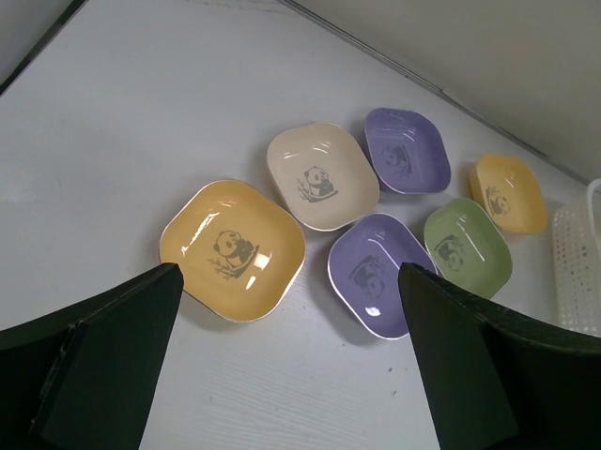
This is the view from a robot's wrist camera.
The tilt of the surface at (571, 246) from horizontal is 78 deg.
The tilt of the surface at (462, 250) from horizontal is 2 deg.
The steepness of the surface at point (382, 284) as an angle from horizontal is 1 deg.
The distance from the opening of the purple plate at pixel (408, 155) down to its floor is 1.1 inches.
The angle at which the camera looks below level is 61 deg.
